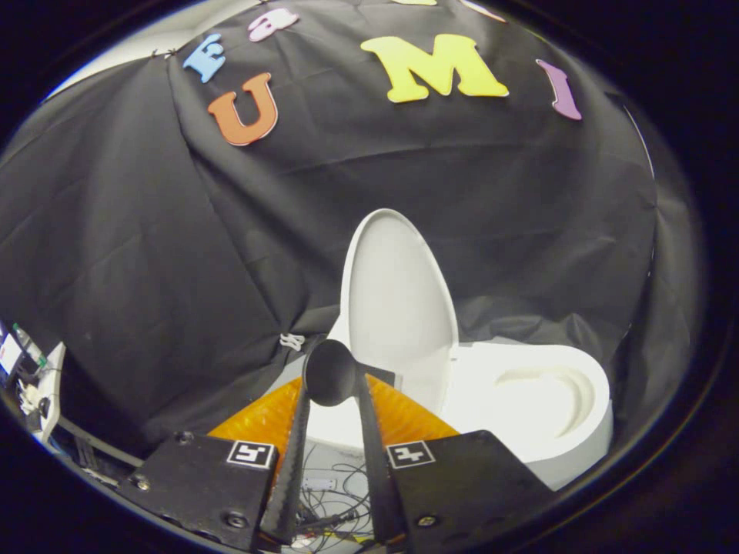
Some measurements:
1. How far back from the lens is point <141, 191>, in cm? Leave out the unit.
55.6
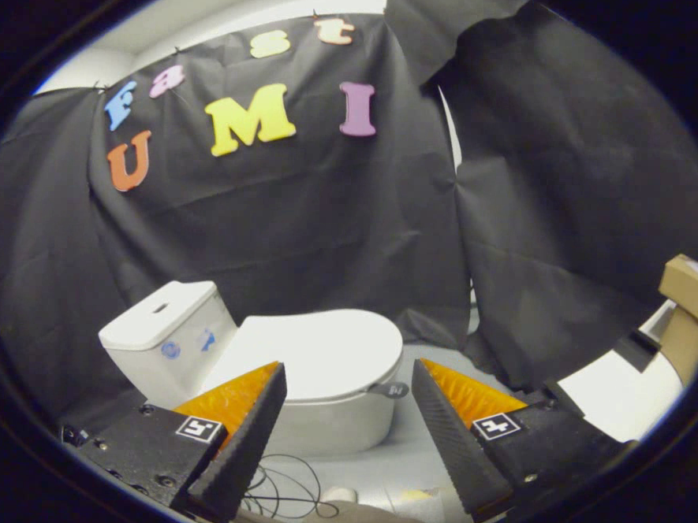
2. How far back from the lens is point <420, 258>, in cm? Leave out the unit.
105.6
